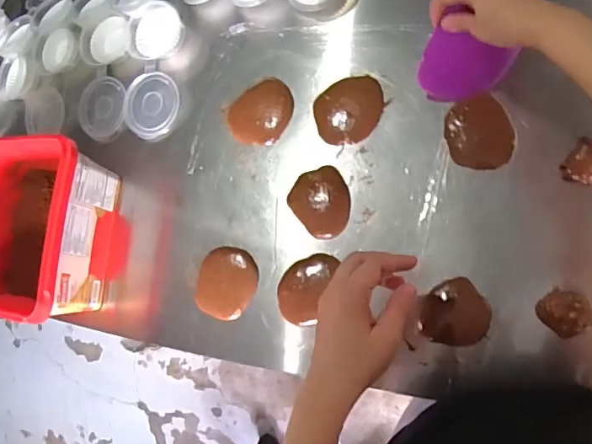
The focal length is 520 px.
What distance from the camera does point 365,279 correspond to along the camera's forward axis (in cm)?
37.5

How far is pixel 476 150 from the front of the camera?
49.3 cm

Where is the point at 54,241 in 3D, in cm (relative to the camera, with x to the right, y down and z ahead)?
(-25.0, 0.9, 48.7)

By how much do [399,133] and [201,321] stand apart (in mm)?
288

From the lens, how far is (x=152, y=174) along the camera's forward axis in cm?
61.4

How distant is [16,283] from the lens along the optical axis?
579 millimetres

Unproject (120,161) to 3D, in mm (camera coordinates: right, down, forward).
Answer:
(-233, -84, 646)

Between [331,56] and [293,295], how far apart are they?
265 mm

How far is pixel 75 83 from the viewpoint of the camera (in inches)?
29.18

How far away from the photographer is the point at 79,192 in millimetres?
527

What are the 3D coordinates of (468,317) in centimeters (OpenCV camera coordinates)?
(16.1, 8.9, 46.0)

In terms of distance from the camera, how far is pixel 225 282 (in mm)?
542

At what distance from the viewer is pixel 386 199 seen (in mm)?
513

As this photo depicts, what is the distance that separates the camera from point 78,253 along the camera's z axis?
539 mm
